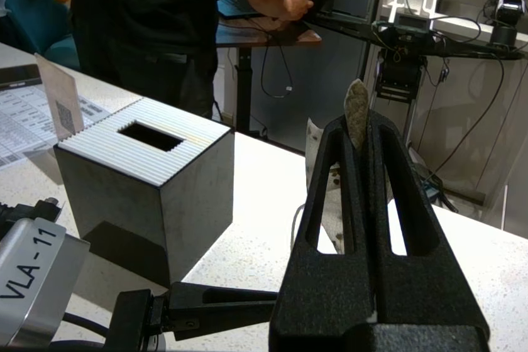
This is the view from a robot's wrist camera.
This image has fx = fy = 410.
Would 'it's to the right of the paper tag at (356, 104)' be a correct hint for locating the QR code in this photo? no
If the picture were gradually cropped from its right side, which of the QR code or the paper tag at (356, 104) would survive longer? the QR code
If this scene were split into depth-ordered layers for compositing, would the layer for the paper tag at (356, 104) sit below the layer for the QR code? no
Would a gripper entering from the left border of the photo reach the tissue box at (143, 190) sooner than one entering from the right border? yes
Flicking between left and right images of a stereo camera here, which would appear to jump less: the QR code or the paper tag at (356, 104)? the QR code
